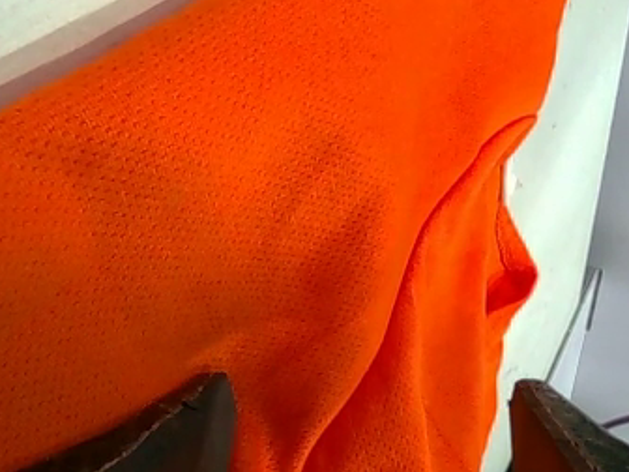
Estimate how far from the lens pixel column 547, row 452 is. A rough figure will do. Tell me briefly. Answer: Roughly 4 inches.
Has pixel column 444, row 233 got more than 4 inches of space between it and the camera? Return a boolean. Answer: True
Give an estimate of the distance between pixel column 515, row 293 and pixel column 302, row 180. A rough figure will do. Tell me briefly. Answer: It's about 7 inches.
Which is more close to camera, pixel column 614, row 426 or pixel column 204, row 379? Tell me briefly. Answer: Pixel column 204, row 379.
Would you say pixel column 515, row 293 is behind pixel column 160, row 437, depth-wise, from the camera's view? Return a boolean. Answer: True
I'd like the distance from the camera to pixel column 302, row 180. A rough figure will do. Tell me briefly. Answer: Maybe 5 inches.
